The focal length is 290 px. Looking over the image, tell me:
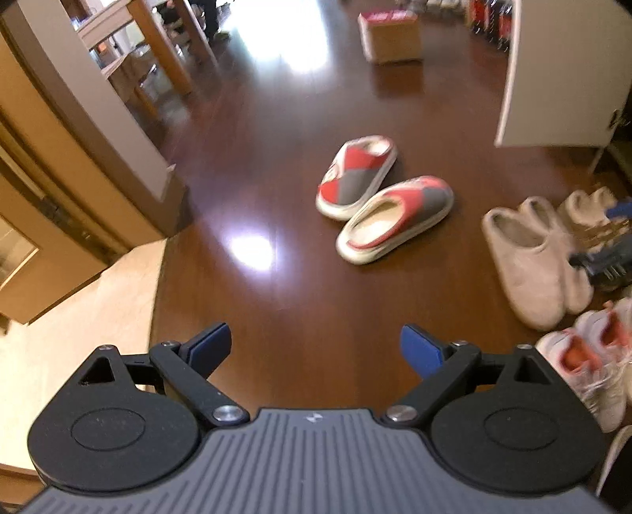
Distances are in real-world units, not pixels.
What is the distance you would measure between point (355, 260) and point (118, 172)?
58.2 centimetres

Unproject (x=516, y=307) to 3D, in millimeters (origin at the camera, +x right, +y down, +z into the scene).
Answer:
(370, 89, 453)

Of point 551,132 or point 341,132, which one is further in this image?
point 341,132

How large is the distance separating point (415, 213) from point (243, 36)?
2.105 metres

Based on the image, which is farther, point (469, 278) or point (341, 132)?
point (341, 132)

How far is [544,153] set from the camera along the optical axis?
2.049 feet

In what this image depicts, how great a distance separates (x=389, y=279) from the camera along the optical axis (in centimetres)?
56.2

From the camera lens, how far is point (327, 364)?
509 millimetres

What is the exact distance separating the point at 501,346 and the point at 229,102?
1261 millimetres

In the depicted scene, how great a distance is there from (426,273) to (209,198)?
24.23 inches

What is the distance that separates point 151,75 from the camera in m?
1.626

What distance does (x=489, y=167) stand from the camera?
0.640 metres

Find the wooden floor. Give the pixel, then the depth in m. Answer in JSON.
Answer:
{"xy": [276, 316], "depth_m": 0.579}

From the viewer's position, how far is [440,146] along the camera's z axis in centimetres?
70.7

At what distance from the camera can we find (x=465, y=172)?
64.8 cm

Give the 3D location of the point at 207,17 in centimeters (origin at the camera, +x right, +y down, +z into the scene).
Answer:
(-93.3, -205.0, 174.7)

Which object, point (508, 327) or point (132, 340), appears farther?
point (132, 340)

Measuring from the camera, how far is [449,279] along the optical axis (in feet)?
1.748
